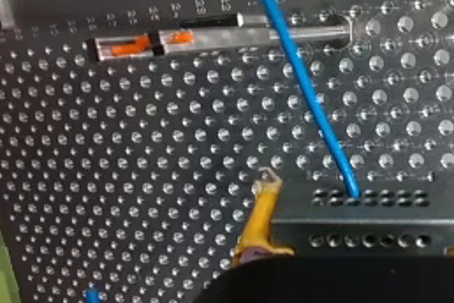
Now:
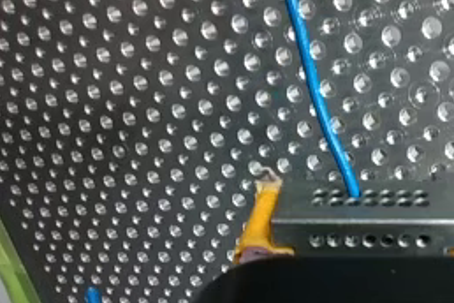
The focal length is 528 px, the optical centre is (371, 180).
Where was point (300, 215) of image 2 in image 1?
on the gripper
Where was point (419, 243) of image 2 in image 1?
moved
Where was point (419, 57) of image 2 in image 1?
hidden
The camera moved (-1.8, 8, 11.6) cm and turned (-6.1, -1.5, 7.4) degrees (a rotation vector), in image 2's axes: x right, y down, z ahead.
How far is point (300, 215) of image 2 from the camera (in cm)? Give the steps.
In image 1: it moves with the camera, so can't triangulate
Estimated depth ≈ 10.8 cm
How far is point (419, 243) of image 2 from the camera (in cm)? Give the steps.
In image 1: it moved, so can't triangulate
Estimated depth ≈ 10.9 cm
